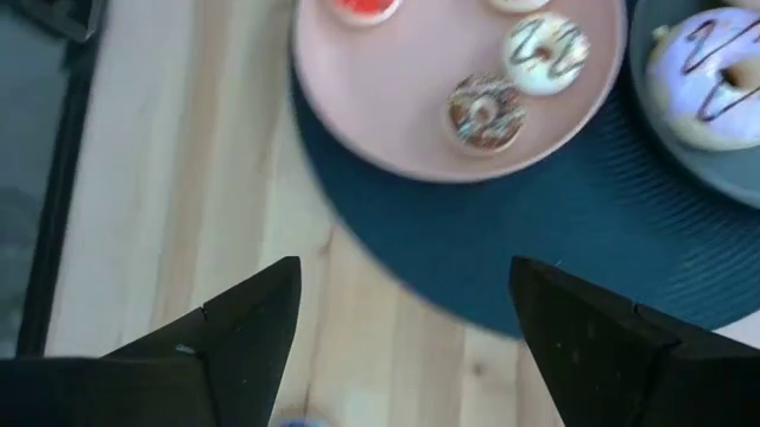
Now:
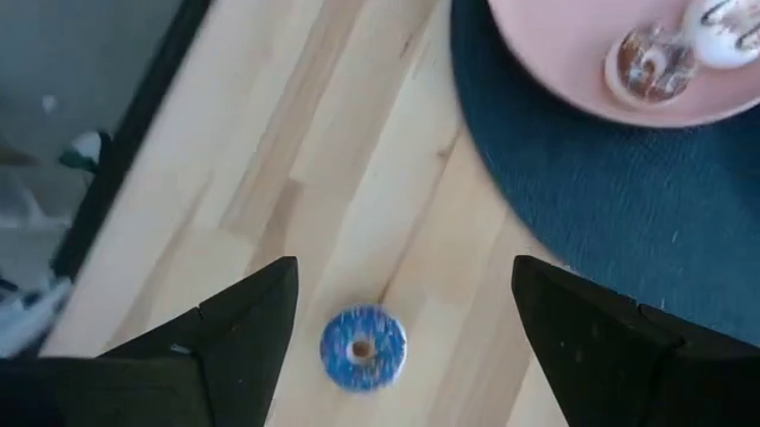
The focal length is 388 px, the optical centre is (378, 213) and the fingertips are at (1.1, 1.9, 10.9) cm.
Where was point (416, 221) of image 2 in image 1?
[317, 321]
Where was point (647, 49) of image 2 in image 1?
[472, 102]
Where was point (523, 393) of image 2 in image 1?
out of view
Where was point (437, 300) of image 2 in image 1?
[359, 389]
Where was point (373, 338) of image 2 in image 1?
out of view
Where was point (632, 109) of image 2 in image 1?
[478, 160]
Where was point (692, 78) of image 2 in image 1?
[524, 115]
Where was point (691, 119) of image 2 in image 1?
[540, 152]
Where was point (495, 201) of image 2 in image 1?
[385, 280]
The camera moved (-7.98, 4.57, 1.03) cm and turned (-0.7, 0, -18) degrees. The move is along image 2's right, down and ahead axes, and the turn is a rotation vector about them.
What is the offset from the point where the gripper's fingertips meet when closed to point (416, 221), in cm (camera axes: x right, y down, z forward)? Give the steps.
In image 1: (317, 321)
Lens distortion: small
Corrected for the turn = (317, 321) rotated by (0.7, 0, 18) degrees = (288, 292)
Parallax in x = 288 − 416 = -128 px
Pixels from centre = 288 − 378 = -90 px
Depth = (focal length × move right − pixels from centre × move ahead) / parallax = (388 × (-7.98) − (-90) × 1.03) / (-128) = (-3096.24 − (-92.7)) / (-128) = -3003.54 / (-128) = 23.5 cm
Right of the camera = (x − centre x) × depth / focal length = (416 − 378) × 23.5 / 388 = 2.3 cm
Down from the camera = (y − centre y) × depth / focal length = (221 − 213) × 23.5 / 388 = 0.5 cm
From the fingertips = (right, down, depth) − fingertips = (2.3, 0.5, 23.5) − (1.1, 1.9, 10.9) = (1.2, -1.4, 12.6) cm
Between the fingers? no
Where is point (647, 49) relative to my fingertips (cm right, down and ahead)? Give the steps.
In image 1: (472, 102)
Lens distortion: small
Corrected for the turn = (472, 102) rotated by (0.7, 0, 18) degrees = (503, 132)
Parallax in x = 503 − 647 = -144 px
Pixels from centre = 503 − 378 = 125 px
Depth = (focal length × move right − pixels from centre × move ahead) / parallax = (388 × (-7.98) − 125 × 1.03) / (-144) = (-3096.24 − 128.75) / (-144) = -3224.99 / (-144) = 22.4 cm
Right of the camera ≈ 15.8 cm
Down from the camera ≈ -9.6 cm
From the fingertips = (right, down, depth) − fingertips = (15.8, -9.6, 22.4) − (1.1, 1.9, 10.9) = (14.7, -11.5, 11.5) cm
Between the fingers? no
